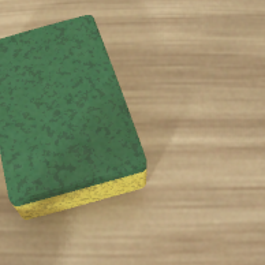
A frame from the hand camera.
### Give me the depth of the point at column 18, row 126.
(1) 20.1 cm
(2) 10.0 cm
1

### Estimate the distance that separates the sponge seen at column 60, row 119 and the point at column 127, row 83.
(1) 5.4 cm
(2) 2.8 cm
1

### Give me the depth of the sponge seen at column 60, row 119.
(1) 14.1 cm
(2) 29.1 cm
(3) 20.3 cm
3

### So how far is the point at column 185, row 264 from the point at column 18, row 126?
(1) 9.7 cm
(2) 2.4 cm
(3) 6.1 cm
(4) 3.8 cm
1

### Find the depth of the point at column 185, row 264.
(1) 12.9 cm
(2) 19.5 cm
2

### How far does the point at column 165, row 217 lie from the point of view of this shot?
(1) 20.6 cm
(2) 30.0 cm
1

